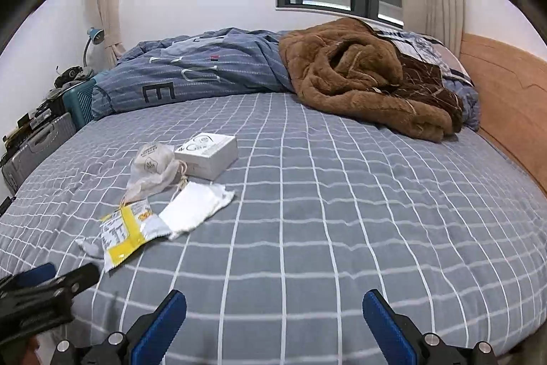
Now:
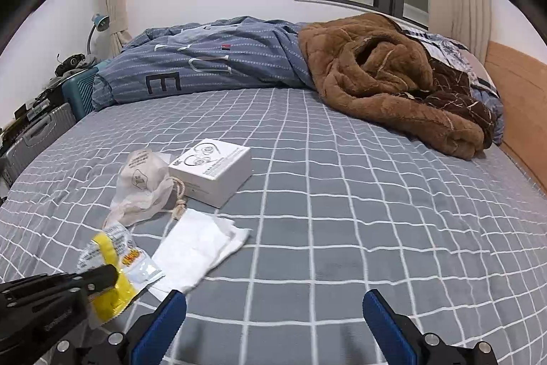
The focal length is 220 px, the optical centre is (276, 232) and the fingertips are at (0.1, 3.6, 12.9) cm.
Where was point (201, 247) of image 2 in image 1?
[200, 205]
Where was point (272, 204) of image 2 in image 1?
[253, 175]
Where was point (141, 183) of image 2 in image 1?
[151, 168]
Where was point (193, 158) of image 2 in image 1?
[193, 145]
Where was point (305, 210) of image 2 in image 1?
[278, 178]
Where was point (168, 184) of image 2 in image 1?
[175, 164]
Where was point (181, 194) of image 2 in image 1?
[184, 172]
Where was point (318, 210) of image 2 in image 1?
[288, 178]
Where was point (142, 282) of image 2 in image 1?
[152, 233]
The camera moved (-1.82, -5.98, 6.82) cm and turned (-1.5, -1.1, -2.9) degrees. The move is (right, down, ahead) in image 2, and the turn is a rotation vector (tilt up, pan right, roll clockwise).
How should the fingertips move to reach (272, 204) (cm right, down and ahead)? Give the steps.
In image 1: (253, 175)
Lens distortion: small
Corrected for the turn = (253, 175) rotated by (1.5, 1.1, 2.9) degrees = (260, 168)
Parallax in y = 168 − 204 = -36 px
Pixels from centre = 168 − 232 = -64 px
Depth = (focal length × move down − pixels from centre × move ahead) ÷ parallax = (220 × (-5.98) − (-64) × 6.82) ÷ (-36) = (-1315.6 − (-436.48)) ÷ (-36) = -879.12 ÷ (-36) = 24.4 cm
Right of the camera = (x − centre x) × depth ÷ focal length = (272 − 276) × 24.4 ÷ 220 = -0.4 cm
Down from the camera = (y − centre y) × depth ÷ focal length = (204 − 232) × 24.4 ÷ 220 = -3.1 cm
Offset = (right, down, depth) − fingertips = (-0.4, -3.1, 24.4) − (0.1, 3.6, 12.9) = (-0.5, -6.7, 11.5) cm
If I closed now, would that point be between the fingertips? no
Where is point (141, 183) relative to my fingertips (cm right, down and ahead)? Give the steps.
In image 1: (151, 168)
Lens distortion: too large to triangulate
Estimated depth ≈ 23.2 cm
Right of the camera ≈ -16.9 cm
Down from the camera ≈ -6.1 cm
Offset = (right, down, depth) − fingertips = (-16.9, -6.1, 23.2) − (0.1, 3.6, 12.9) = (-17.0, -9.7, 10.3) cm
If I closed now, would that point be between the fingertips? no
